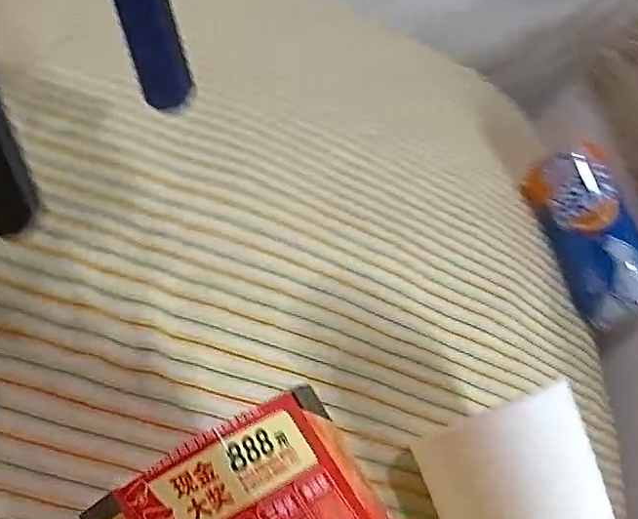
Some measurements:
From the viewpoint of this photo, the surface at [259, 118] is 31.8 centimeters away.
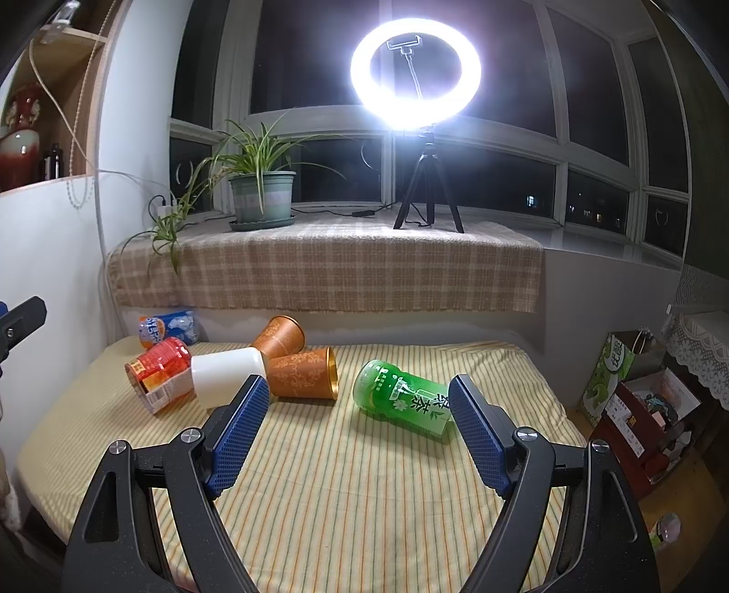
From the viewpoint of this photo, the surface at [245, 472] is 24.2 centimeters away.
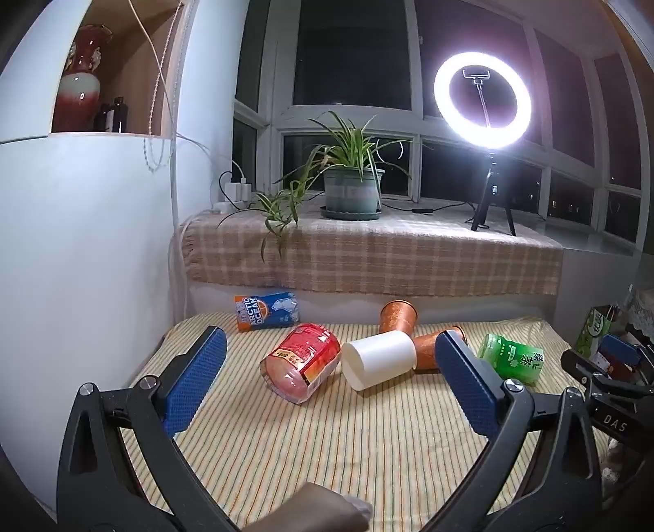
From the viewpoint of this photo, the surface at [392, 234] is 46.5 centimeters away.
